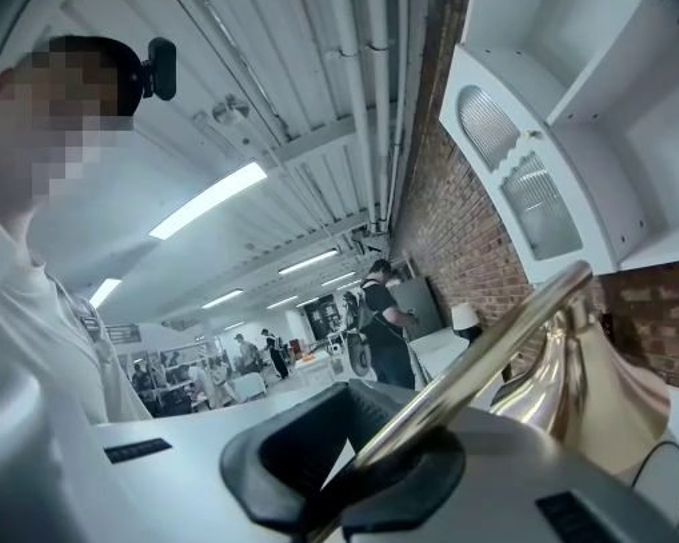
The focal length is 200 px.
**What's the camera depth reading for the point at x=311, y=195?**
8.3 feet

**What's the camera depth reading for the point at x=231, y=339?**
12.9 feet

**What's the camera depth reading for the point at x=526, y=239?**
1.4 feet

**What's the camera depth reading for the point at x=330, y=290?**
12.7 feet

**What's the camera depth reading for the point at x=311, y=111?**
4.6 feet

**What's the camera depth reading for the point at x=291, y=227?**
10.4 feet

